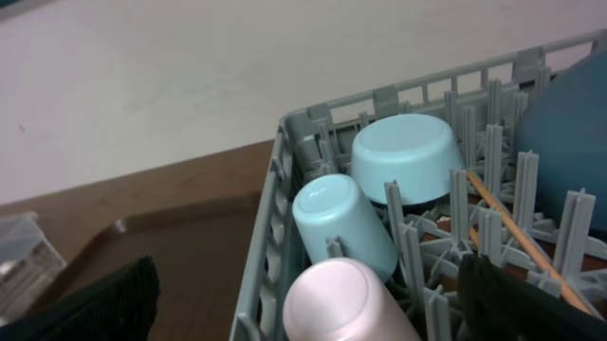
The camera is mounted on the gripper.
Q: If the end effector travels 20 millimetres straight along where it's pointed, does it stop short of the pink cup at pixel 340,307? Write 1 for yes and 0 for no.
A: 1
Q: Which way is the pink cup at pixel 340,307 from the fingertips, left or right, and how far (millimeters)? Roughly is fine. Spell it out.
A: Twenty millimetres to the right
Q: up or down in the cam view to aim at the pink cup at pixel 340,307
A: Down
